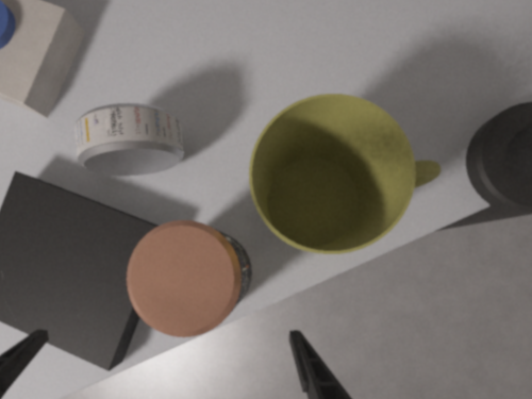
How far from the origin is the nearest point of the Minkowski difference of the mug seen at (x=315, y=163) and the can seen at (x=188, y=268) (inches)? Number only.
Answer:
1
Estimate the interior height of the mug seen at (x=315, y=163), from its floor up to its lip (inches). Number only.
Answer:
4
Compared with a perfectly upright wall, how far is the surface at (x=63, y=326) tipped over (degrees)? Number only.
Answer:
90
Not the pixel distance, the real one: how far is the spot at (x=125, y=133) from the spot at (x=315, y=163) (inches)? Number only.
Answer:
6
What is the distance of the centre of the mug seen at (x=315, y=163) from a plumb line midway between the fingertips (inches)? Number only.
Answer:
5
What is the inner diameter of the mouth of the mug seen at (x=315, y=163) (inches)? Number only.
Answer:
4
